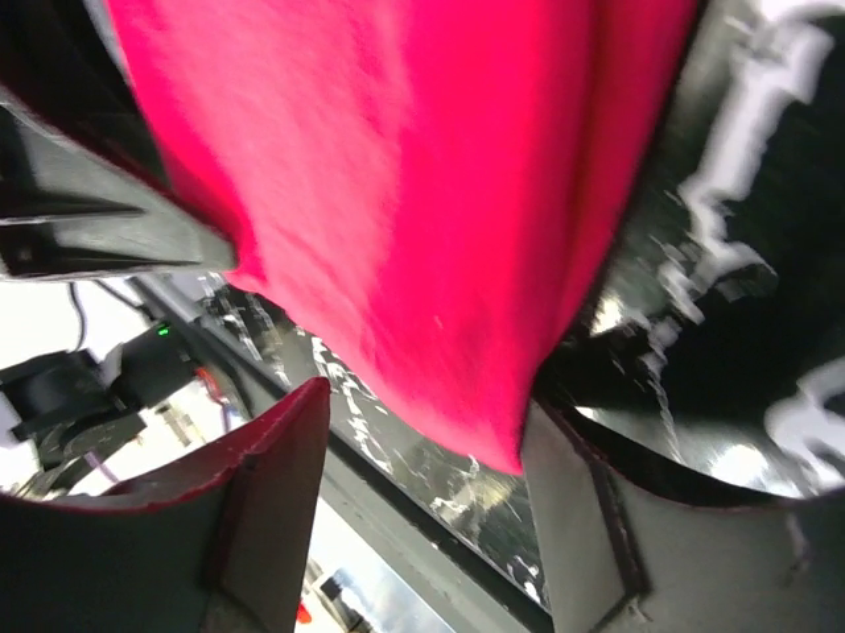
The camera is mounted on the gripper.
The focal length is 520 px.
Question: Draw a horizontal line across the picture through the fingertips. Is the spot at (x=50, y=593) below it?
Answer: yes

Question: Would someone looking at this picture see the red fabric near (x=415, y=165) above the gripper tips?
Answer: yes

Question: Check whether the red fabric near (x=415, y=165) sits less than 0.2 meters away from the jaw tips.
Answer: yes

